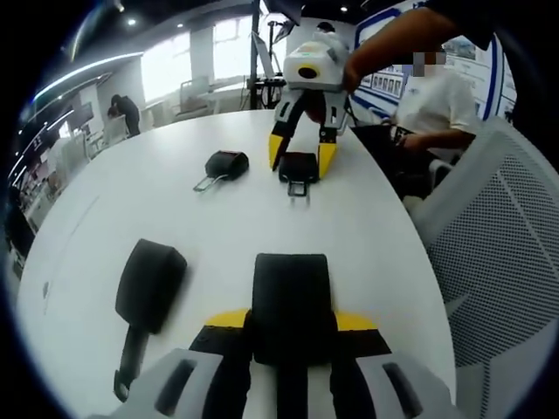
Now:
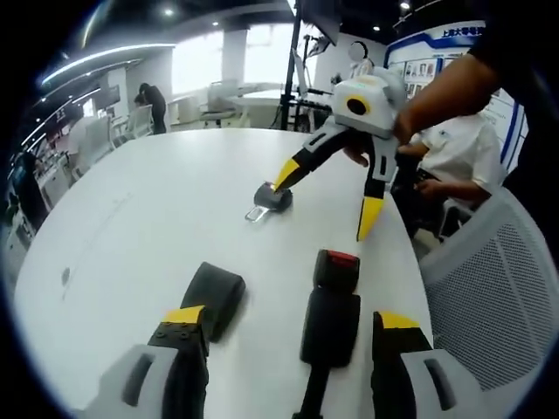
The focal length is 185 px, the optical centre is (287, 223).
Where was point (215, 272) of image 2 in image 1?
[150, 247]
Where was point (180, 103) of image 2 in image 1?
[153, 109]
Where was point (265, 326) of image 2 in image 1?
[211, 308]
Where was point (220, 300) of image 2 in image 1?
[153, 278]
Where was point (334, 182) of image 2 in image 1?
[300, 144]
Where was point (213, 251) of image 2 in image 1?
[161, 230]
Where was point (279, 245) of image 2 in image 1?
[230, 212]
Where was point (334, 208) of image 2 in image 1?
hidden
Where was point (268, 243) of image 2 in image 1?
[218, 212]
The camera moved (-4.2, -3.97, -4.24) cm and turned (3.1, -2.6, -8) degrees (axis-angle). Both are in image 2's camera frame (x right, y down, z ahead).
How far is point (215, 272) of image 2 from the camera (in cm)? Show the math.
Match in image 1: (150, 247)
Lens distortion: too large to triangulate
Estimated depth ≈ 17.5 cm
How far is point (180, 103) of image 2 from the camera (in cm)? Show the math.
Match in image 1: (153, 109)
Lens distortion: too large to triangulate
Estimated depth ≈ 311.9 cm
